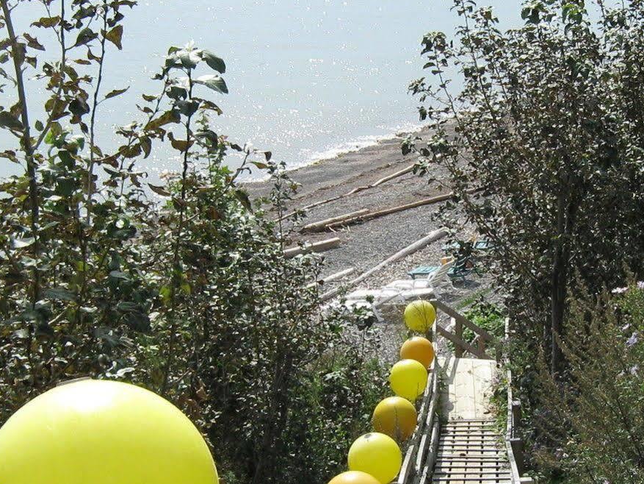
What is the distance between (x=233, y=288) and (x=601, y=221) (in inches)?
193

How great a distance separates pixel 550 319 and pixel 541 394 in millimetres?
4591

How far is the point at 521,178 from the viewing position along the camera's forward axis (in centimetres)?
1395

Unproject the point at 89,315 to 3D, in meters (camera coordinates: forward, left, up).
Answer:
(6.13, 1.14, -0.36)

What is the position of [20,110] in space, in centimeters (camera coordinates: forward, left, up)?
(638, 152, 66)

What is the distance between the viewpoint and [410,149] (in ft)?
48.9

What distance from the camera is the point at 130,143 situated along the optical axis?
7.00 metres

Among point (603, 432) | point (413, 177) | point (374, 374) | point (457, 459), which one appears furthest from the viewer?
point (413, 177)

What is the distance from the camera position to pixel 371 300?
68.5ft

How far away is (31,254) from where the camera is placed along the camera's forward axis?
655cm

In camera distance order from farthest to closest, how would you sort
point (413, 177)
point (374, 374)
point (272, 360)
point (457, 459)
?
point (413, 177)
point (374, 374)
point (457, 459)
point (272, 360)

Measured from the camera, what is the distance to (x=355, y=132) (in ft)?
155

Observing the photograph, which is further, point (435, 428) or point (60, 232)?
point (435, 428)

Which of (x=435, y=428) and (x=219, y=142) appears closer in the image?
(x=219, y=142)

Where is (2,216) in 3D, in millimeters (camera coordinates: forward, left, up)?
(6948, 1761, 135)

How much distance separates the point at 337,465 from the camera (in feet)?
42.6

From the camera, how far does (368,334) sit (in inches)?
691

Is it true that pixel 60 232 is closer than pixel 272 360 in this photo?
Yes

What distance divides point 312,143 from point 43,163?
38721mm

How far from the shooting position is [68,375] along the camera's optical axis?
20.7 feet

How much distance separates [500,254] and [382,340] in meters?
7.59

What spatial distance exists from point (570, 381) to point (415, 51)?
4860 cm

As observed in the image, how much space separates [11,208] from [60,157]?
2.46ft
